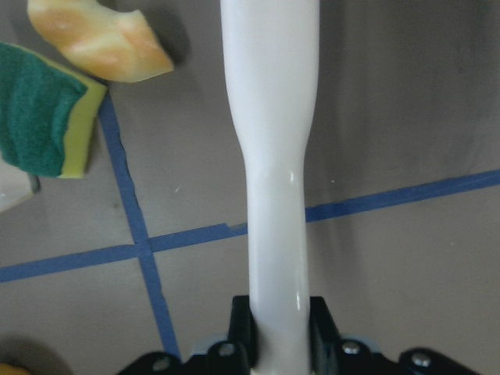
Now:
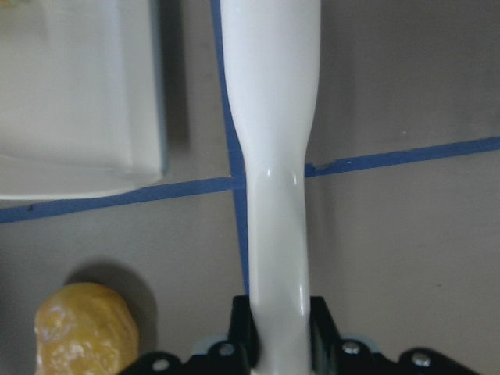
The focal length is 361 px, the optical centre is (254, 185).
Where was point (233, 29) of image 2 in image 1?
moved
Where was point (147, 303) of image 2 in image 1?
out of view
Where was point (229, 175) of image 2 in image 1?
[132, 242]
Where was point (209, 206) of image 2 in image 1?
[114, 276]
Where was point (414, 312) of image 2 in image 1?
out of view
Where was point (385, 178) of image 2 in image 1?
[316, 234]
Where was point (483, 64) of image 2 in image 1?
[429, 91]
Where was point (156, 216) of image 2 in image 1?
[59, 289]
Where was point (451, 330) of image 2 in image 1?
out of view
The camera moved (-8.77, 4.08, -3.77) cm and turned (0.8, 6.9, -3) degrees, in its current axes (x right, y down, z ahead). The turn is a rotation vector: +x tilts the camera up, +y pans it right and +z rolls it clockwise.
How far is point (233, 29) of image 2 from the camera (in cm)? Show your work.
In image 1: it moved, so can't triangulate
Depth: about 13.7 cm
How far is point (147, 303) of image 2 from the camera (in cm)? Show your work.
In image 1: out of view, so can't triangulate
Depth: about 26.4 cm
